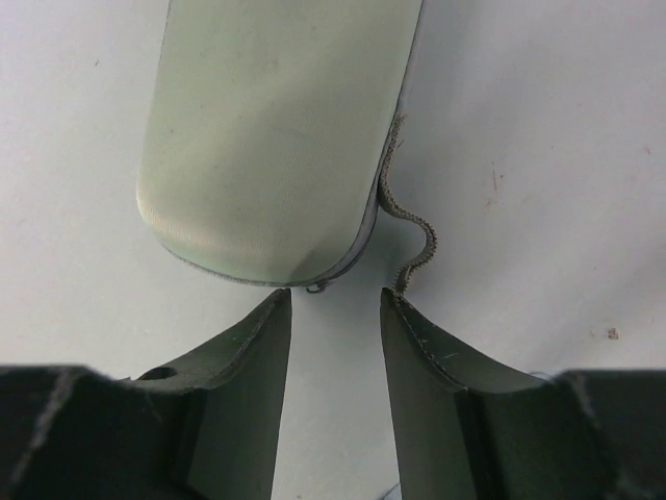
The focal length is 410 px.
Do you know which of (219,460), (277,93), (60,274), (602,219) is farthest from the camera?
(60,274)

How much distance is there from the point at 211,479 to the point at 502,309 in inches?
4.80

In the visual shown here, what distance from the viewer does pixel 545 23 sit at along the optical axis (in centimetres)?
15.2

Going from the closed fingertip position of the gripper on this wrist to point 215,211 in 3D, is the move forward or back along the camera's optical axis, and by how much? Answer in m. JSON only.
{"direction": "back", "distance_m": 0.036}

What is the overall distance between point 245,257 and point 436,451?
0.072 meters

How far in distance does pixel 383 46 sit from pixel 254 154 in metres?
0.048

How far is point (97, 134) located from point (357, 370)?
5.69 inches

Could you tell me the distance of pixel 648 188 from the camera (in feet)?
0.489

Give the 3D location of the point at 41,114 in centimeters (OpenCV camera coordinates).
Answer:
(-12.6, -5.9, 17.1)

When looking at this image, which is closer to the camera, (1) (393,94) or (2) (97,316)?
(1) (393,94)

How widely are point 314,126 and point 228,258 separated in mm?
44

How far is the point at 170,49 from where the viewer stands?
0.116m

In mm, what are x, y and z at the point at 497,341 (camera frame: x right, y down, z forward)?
(61, 34, 154)

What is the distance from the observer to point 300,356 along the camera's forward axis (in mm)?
161

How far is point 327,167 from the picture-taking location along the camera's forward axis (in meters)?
0.114

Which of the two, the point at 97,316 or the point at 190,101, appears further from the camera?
the point at 97,316

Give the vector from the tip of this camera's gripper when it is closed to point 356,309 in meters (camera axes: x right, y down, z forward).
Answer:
(0.008, 0.005, 0.010)

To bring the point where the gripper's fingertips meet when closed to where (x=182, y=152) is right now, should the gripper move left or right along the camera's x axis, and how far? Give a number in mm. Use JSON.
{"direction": "left", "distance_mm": 42}

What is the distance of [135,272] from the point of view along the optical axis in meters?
0.168

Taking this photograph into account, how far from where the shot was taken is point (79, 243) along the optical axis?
0.170m

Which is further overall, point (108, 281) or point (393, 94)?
point (108, 281)

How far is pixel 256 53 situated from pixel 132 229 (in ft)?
0.312

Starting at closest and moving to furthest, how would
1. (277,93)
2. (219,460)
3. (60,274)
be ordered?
(219,460)
(277,93)
(60,274)

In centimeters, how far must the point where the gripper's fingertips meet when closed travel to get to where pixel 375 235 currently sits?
2.9

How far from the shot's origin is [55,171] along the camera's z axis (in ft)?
0.559

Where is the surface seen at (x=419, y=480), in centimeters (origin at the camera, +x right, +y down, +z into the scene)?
(1.7, 4.6, 8.2)

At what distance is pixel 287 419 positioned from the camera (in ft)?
0.532
